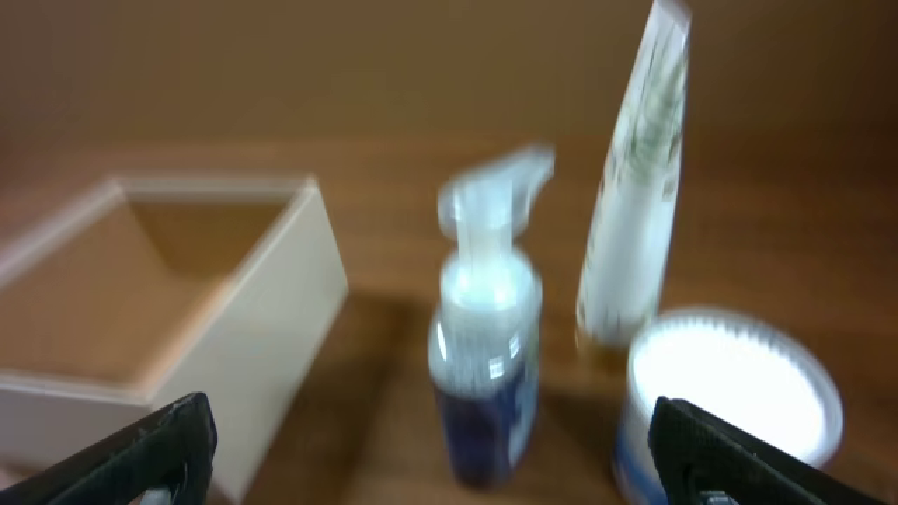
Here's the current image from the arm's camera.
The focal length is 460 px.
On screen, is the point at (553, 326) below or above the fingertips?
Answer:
above
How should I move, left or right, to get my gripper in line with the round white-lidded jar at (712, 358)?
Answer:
right
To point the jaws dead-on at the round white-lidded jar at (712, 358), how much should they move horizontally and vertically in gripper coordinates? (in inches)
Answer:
4.8 inches right; 2.4 inches down
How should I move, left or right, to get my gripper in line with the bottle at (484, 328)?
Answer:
right
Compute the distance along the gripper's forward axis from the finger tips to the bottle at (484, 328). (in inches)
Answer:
around 3.2 inches
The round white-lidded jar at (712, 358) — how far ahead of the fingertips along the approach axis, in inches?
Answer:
around 3.8 inches
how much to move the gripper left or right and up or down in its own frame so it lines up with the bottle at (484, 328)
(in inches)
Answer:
0.6 inches right; 1.3 inches down
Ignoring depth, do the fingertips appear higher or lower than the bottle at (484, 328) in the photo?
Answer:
lower
